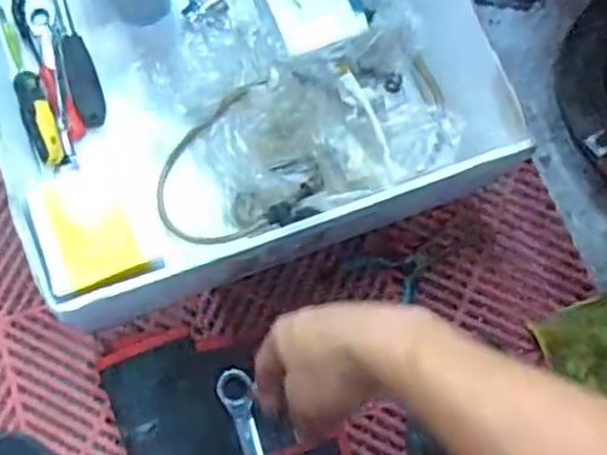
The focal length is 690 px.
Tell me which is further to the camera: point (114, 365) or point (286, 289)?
point (286, 289)

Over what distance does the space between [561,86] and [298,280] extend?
0.38m

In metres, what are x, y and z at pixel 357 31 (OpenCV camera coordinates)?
(0.054, -0.205, 0.720)

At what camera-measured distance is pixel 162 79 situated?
2.375 ft

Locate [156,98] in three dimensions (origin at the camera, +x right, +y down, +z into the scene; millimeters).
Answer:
(-161, -141, 726)

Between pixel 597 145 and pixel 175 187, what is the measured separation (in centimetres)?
43.2

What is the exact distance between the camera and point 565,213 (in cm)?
78.6

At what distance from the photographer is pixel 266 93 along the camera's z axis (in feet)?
2.33

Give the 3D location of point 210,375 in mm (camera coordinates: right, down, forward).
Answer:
(-94, 145, 682)

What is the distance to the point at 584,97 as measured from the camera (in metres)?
0.80

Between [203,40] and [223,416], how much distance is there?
1.263ft

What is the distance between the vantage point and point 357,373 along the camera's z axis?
1.294ft

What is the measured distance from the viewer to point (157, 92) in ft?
2.38

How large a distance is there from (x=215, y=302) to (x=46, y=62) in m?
0.32

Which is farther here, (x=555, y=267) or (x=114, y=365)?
(x=555, y=267)

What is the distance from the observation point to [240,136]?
69.3cm

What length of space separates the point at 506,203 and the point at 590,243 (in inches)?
3.95

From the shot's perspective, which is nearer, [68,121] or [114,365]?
[114,365]

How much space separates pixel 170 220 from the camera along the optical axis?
700mm

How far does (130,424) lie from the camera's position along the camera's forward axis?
61.0 centimetres

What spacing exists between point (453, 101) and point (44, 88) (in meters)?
0.42
